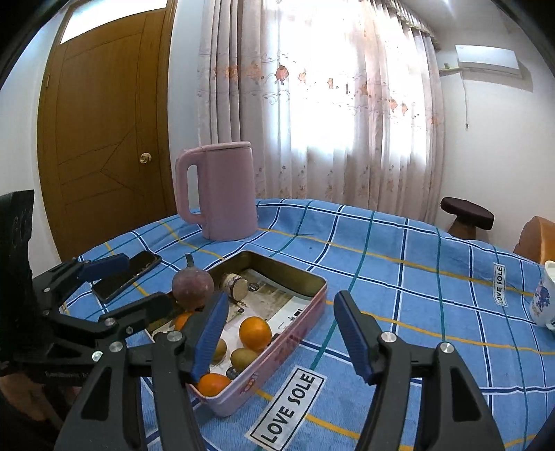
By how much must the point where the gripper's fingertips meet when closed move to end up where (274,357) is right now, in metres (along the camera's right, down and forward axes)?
(-0.006, 0.076, 0.052)

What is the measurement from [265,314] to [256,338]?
2.62 inches

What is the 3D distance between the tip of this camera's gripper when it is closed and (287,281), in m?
0.182

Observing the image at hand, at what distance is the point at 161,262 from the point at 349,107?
1402 mm

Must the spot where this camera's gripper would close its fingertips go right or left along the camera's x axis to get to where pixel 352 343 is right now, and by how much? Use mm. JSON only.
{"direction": "right", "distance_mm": 29}

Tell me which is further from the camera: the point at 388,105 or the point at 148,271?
the point at 388,105

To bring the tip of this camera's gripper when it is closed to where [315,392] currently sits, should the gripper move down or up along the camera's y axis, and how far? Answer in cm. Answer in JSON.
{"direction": "down", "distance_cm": 11.2}

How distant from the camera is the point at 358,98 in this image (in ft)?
3.704

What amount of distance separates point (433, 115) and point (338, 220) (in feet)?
7.090

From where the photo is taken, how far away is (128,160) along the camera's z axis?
2.680 feet

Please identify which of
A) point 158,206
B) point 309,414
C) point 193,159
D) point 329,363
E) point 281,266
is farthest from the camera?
point 158,206

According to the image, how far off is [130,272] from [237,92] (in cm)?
95.5

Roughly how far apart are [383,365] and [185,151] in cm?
44.7

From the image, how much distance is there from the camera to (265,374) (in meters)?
0.174

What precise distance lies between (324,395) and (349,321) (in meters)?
0.136

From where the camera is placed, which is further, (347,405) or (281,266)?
(281,266)

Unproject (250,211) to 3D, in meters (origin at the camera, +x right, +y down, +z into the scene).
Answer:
(-0.068, -0.062, 0.483)

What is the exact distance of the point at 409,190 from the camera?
173.7cm

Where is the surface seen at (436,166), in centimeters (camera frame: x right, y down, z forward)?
(168.7, -78.5, 174.0)

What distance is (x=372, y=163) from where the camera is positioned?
1358mm

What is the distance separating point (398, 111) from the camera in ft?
4.328

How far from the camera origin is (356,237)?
422mm

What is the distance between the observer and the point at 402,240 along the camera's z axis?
1.229 ft

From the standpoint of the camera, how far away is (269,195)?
116.7cm

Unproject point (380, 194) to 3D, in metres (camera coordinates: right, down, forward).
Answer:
(0.789, -0.352, 1.521)

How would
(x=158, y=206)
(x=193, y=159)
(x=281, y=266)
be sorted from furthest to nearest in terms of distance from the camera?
(x=158, y=206) → (x=193, y=159) → (x=281, y=266)

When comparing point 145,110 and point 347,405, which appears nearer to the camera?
point 347,405
